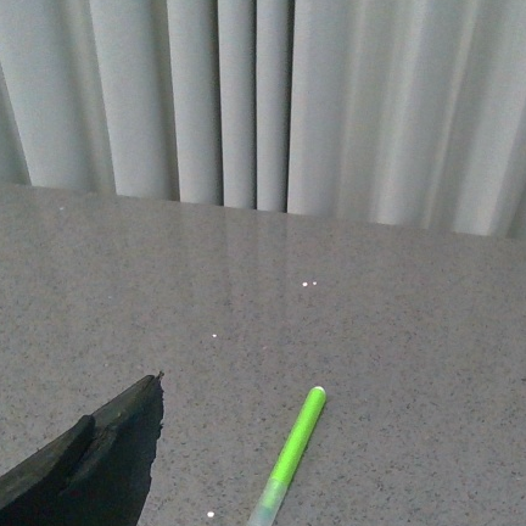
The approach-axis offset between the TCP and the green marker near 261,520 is 0.121 m.
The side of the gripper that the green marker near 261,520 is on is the left.
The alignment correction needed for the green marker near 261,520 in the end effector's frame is 0.044 m to the left and 0.216 m down.
